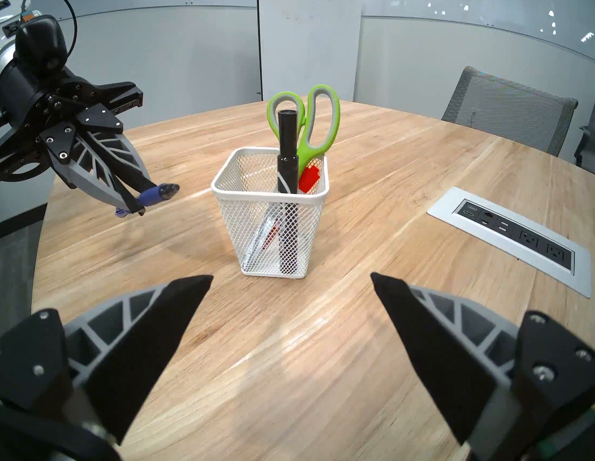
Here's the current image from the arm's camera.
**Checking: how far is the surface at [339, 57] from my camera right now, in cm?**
233 cm.

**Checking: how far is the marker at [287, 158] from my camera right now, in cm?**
20 cm.

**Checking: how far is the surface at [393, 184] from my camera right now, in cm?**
44 cm.

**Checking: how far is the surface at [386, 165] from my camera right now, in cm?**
50 cm.

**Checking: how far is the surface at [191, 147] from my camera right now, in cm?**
57 cm.

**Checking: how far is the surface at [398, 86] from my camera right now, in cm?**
244 cm.

